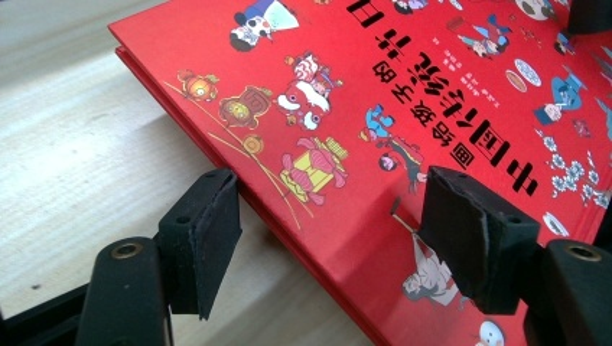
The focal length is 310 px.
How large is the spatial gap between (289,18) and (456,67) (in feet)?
0.238

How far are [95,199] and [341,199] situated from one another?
9.1 cm

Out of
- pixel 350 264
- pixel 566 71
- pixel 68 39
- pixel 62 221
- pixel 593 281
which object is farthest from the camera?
pixel 566 71

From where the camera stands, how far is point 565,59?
171 millimetres

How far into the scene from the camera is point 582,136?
15.1cm

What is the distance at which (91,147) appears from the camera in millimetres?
121

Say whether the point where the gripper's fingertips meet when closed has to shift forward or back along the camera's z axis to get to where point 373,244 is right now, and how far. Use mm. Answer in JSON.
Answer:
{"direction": "back", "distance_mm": 24}

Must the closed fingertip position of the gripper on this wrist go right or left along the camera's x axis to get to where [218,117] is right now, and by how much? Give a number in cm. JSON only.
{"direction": "left", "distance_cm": 3.4}

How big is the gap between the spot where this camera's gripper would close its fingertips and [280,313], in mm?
49

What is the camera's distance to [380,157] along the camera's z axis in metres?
0.098

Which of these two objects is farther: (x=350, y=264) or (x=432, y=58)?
(x=432, y=58)

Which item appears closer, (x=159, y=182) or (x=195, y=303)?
(x=195, y=303)

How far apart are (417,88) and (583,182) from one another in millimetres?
91

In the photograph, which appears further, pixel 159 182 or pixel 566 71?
pixel 566 71

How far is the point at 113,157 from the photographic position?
4.80 inches

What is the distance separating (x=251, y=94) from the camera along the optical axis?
0.306 ft

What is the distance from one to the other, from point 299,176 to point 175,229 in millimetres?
38

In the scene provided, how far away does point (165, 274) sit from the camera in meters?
0.065

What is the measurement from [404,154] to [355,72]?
3.2cm

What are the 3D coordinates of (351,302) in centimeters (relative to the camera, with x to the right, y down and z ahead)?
(1.2, 3.4, 8.3)

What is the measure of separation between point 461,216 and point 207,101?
0.075 m

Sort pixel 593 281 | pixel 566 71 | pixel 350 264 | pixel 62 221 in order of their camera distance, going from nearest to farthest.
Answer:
pixel 593 281 < pixel 350 264 < pixel 62 221 < pixel 566 71

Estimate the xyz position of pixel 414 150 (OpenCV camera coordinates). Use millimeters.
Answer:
(36, -7, 102)

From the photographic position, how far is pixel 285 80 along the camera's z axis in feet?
0.321

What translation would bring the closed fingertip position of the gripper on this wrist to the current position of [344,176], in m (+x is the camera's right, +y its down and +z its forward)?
(0.002, -0.006, -0.021)

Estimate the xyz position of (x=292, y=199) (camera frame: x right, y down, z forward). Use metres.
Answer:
(-0.004, 0.007, 0.086)

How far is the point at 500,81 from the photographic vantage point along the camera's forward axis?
14.1cm
